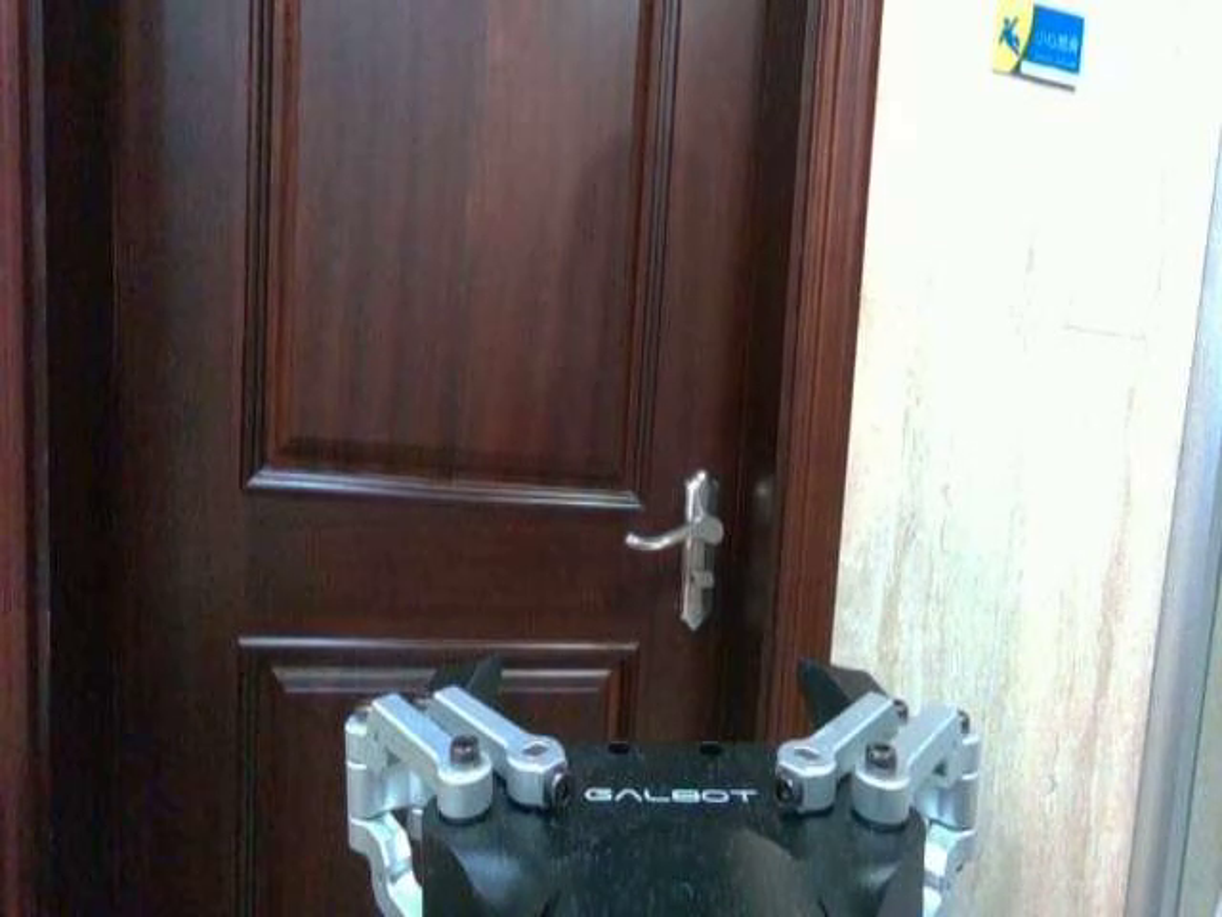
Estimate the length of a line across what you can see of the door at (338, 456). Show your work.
Actual size ~ 71.9 cm
Endpoints: (117, 456), (738, 458)
Apparent size = sqrt((738 - 117)**2 + (458 - 456)**2) = 621 px
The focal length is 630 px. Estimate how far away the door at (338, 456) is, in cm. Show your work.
Depth = focal length * actual size / apparent size = 630 * 71.9 / 621 = 72.9 cm
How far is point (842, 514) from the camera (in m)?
0.75
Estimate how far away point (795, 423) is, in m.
0.72
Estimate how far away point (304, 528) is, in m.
0.72
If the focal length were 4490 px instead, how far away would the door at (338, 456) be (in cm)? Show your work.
Depth = focal length * actual size / apparent size = 4490 * 71.9 / 621 = 519.9 cm
